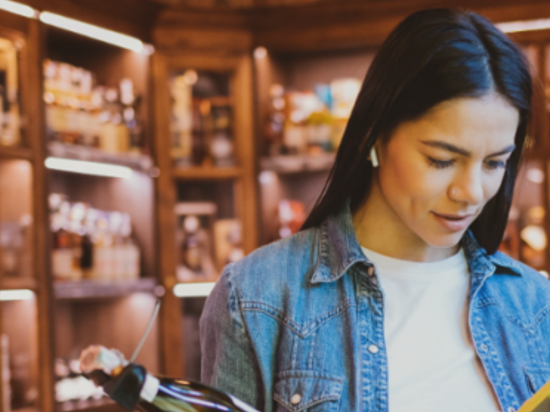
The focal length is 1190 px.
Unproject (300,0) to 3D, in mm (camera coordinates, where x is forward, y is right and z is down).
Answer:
(5781, 128, -978)

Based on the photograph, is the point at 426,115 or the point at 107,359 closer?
the point at 107,359

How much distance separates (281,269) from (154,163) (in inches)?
145

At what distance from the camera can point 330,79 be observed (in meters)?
5.63

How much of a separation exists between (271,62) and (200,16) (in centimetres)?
39

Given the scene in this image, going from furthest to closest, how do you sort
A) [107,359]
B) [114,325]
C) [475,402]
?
[114,325] > [475,402] > [107,359]

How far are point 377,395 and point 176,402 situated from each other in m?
0.40

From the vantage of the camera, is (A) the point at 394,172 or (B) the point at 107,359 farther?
(A) the point at 394,172

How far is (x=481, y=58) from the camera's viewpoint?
1583 mm

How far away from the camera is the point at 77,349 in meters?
4.98

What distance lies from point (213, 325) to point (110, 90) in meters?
3.62

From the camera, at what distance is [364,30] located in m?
5.24

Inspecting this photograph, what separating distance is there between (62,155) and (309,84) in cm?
148

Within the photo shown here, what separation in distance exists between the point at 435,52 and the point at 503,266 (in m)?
0.33

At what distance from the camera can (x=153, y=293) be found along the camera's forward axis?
5218mm

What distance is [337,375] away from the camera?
1557 mm

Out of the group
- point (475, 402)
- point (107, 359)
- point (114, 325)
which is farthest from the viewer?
point (114, 325)

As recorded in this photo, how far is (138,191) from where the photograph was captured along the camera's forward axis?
208 inches

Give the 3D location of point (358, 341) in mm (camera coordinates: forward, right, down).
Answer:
(1573, 112, 182)

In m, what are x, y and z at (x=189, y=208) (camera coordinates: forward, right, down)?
(5.34, -0.38, 0.02)

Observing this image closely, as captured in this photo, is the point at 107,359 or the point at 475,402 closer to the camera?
the point at 107,359

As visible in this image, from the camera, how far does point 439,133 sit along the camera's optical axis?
1.57m

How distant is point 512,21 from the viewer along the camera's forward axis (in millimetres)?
4987
